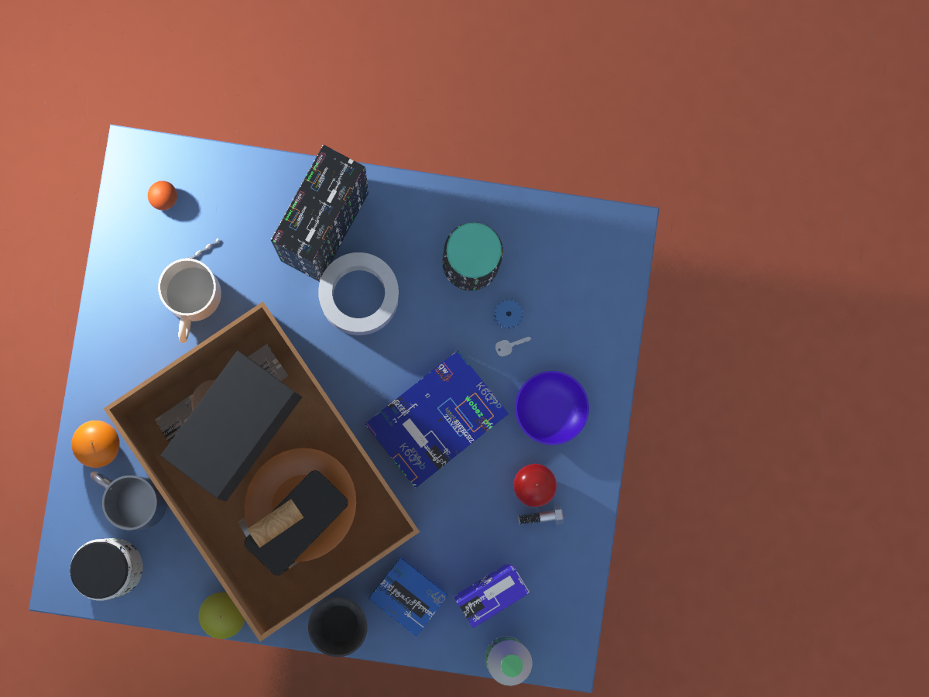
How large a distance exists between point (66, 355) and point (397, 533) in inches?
37.32

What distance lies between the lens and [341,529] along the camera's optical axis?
2565 mm

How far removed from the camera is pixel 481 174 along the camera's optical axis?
11.082ft

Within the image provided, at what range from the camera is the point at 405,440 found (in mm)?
2640

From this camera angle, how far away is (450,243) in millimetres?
2560

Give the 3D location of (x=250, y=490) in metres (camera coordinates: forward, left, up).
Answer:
(2.602, 0.303, -0.201)

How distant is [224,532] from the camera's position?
264.7 centimetres

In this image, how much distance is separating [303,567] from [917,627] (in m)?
1.27

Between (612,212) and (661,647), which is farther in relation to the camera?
(661,647)

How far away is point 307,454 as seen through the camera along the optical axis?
2.60 meters

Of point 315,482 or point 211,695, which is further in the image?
point 211,695

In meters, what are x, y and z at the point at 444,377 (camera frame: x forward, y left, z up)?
(2.650, 0.028, -0.042)

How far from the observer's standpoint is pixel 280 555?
254.6cm

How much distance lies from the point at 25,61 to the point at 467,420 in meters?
1.25

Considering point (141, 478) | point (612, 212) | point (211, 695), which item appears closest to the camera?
point (141, 478)

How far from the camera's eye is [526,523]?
2652 millimetres

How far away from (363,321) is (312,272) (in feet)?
0.33
